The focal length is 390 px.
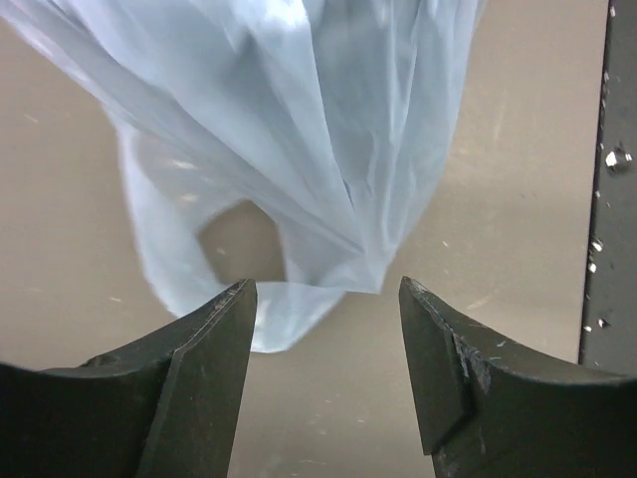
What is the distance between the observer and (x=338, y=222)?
28.5cm

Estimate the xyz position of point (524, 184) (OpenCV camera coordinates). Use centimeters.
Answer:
(15.5, -4.2, 29.9)

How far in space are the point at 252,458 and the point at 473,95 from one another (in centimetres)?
34.2

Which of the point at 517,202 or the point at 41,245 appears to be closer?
the point at 517,202

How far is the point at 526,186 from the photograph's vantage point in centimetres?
29.8

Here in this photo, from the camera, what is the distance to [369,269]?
0.985ft

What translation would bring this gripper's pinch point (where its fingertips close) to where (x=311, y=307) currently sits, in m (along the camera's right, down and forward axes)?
(-0.011, 0.034, 0.160)

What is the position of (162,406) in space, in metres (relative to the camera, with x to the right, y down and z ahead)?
(-0.029, 0.030, 0.070)

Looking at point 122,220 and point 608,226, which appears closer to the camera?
point 608,226

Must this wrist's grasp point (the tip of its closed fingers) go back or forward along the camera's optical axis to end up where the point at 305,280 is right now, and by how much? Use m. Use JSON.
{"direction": "forward", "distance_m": 0.165}

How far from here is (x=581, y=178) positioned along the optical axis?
0.292 meters

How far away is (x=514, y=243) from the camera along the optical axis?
0.295 metres

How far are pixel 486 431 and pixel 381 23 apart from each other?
11.29 inches

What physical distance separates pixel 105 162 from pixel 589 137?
415 mm

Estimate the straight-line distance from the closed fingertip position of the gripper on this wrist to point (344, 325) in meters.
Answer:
0.168

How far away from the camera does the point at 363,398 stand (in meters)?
0.300

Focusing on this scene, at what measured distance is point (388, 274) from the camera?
308mm

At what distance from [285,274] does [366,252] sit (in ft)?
0.234

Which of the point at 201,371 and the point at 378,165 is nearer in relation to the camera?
the point at 201,371

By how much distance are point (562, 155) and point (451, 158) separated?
0.272ft

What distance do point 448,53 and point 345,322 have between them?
22.5 centimetres

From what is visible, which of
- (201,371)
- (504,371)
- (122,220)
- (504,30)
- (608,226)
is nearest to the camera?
(504,371)

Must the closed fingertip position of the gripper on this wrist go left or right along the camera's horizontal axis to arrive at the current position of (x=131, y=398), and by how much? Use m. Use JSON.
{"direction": "left", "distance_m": 0.030}

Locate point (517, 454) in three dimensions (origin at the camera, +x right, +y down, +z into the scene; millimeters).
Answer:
(31, 35, 63)

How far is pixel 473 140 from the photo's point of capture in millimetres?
309

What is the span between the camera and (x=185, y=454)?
80 mm

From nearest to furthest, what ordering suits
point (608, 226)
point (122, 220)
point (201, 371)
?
point (201, 371)
point (608, 226)
point (122, 220)
